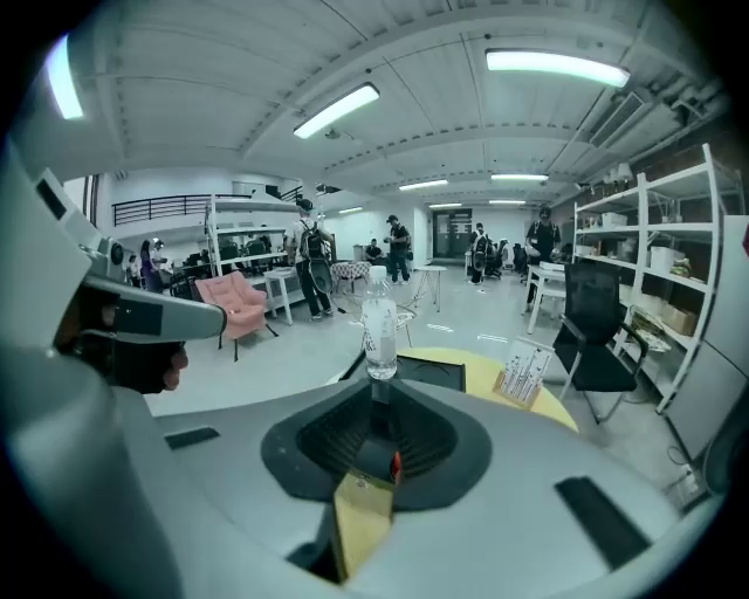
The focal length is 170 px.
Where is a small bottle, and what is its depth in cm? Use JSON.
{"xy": [378, 310], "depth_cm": 30.0}
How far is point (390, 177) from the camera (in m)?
4.288
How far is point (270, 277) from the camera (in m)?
2.351
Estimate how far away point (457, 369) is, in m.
0.351
